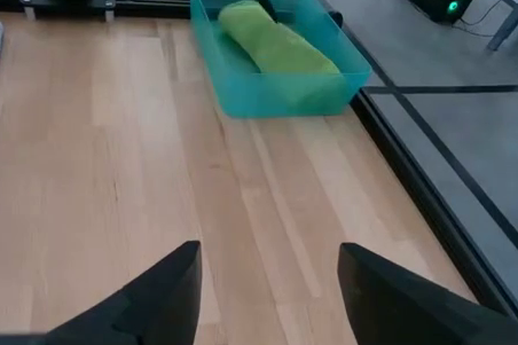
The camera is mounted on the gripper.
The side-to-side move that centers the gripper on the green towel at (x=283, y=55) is 0.06 meters to the right.
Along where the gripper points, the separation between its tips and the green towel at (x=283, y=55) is 0.44 meters.
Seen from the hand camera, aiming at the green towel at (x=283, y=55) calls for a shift up.
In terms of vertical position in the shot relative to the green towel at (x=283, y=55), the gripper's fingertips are further down.
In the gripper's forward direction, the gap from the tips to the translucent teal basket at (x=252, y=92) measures 0.35 meters.
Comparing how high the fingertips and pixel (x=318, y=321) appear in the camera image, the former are higher.
